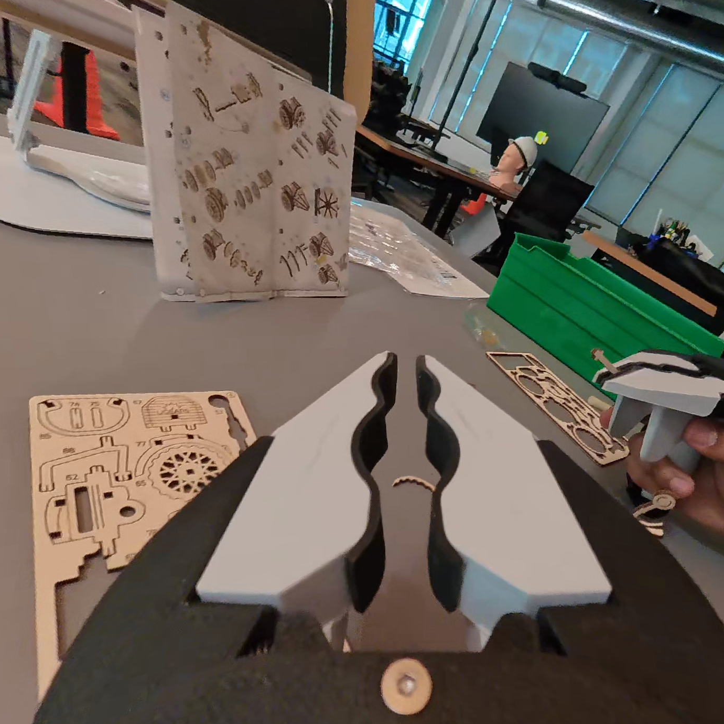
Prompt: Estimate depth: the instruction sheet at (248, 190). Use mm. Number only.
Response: 333

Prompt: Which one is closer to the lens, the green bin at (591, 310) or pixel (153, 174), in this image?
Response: pixel (153, 174)

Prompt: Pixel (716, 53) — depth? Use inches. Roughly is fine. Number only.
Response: 185

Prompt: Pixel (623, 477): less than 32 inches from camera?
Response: yep

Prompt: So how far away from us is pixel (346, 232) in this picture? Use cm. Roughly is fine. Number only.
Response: 42

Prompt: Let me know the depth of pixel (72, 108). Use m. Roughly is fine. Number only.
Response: 1.71

